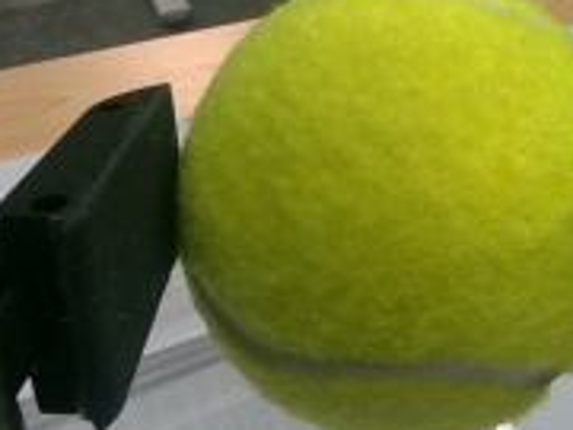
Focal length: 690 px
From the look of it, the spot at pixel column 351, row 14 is 7.2 centimeters from the camera.
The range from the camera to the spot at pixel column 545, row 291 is 6.8 centimeters.
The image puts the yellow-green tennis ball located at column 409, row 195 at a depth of 6.5 centimeters.
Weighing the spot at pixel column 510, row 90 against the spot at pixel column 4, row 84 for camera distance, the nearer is the spot at pixel column 510, row 90.
